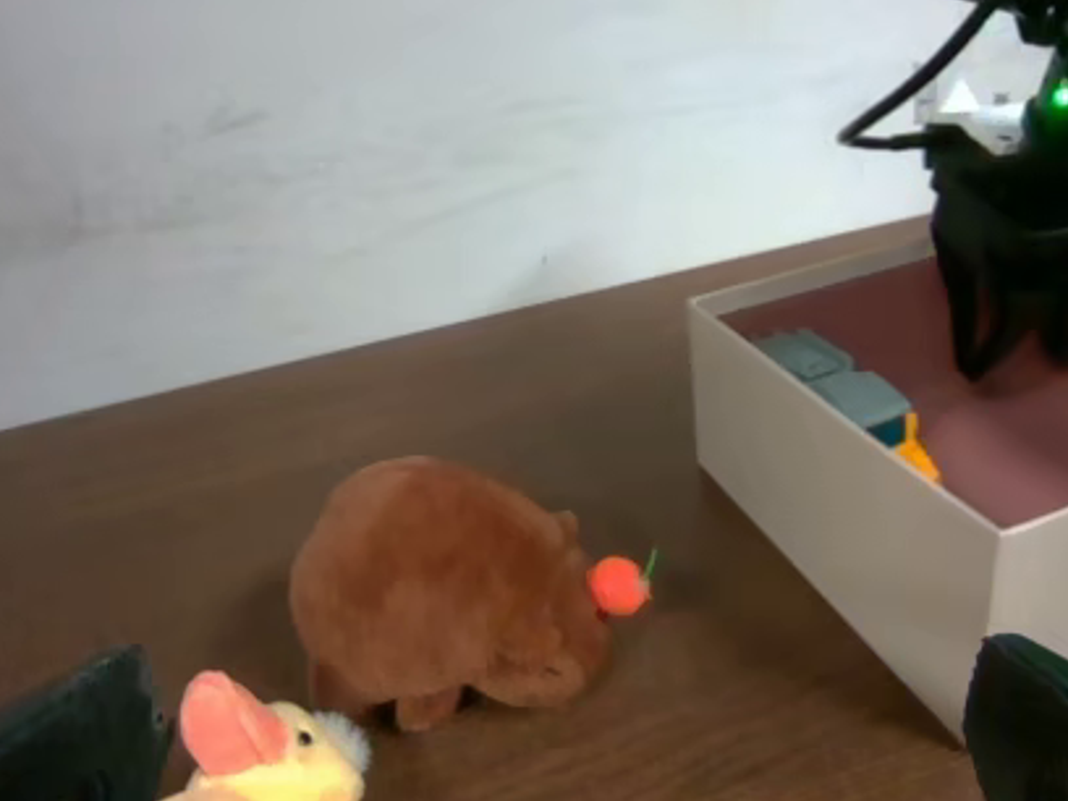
Prompt: In standard image coordinates, where y grows downward, which of the yellow plush @ column 270, row 797 or the brown plush @ column 441, row 569 has the larger y value?
Response: The yellow plush

Prompt: Suppose a robot must pull the yellow plush @ column 270, row 797, not push it, so it ends up further off-centre in the image. Which side of the yellow plush @ column 270, row 797 should the gripper hold, right or left?
Response: Left

Prompt: Taking x to grow rightward, would the offset dx = x_object - x_centre for the yellow plush @ column 270, row 797 be positive or negative?
Response: Negative

